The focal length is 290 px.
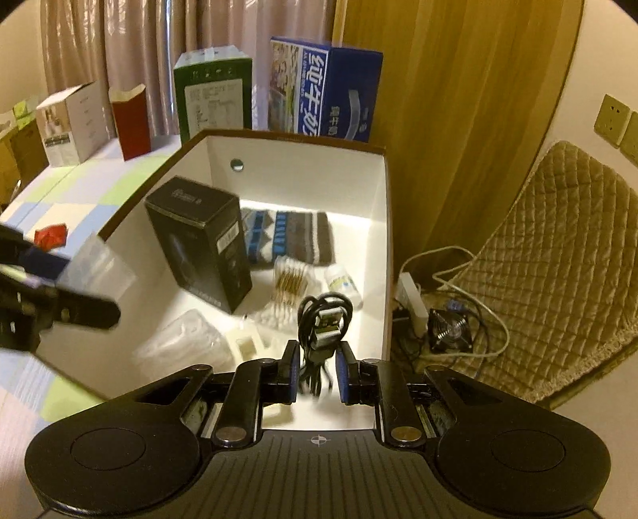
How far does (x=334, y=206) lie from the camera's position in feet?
1.34

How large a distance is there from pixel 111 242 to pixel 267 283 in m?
0.17

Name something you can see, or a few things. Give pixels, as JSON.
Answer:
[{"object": "coiled black USB cable", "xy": [325, 319]}]

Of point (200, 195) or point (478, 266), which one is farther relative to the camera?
point (478, 266)

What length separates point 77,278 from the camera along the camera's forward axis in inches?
4.85

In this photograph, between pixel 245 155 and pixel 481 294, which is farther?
pixel 481 294

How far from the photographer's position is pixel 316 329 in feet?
0.46

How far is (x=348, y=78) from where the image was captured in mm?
352

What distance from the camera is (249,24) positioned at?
0.92 meters

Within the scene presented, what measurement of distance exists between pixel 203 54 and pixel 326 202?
388mm

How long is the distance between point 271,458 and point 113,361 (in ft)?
0.86

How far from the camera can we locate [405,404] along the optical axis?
0.07 metres

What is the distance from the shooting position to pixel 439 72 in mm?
445

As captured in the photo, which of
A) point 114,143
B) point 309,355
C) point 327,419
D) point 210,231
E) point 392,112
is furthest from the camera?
point 114,143

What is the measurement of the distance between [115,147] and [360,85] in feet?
1.93

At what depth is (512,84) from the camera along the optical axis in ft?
1.40

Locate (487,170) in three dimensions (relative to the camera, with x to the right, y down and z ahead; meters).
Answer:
(0.400, -0.251, 0.593)

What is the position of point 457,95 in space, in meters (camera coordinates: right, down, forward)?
(0.280, -0.366, 0.474)
